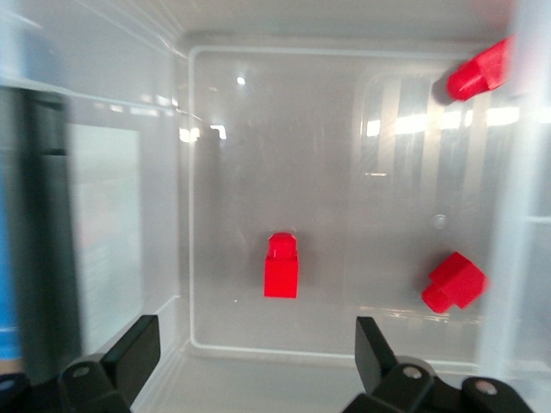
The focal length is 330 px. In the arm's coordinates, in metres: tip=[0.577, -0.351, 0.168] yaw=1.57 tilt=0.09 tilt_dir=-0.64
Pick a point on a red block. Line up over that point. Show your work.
Red block: at (282, 264)
Spot straight below the gripper: (274, 256)
Offset right in the picture ≈ 0.007 m
Offset up in the picture ≈ -0.006 m
Picture right, in the arm's axes = (cos(yaw), sin(yaw)) = (cos(1.57), sin(1.57)) = (0.001, 1.000)
Picture up, in the arm's axes = (-sin(yaw), cos(yaw)) = (-1.000, 0.001)
Move = offset right · picture right + offset up · picture up = 0.007 · (0.001, 1.000) + (-0.006) · (-1.000, 0.001) = (0.006, 0.007) m
Goal = tip + move = (0.577, -0.351) + (0.006, 0.007) = (0.583, -0.344) m
Length of the move = √(0.006² + 0.007²) = 0.009 m
Lined up to begin with (within 0.02 m)? 0.009 < 0.02, so yes
